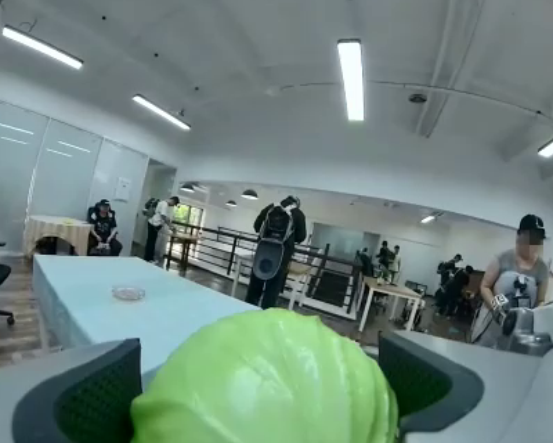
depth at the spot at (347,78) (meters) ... 1.767
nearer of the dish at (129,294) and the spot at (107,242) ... dish at (129,294)
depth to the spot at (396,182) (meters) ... 3.219
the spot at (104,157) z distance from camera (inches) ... 120.8
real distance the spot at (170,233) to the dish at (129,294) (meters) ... 3.476
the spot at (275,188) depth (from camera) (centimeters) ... 418.6
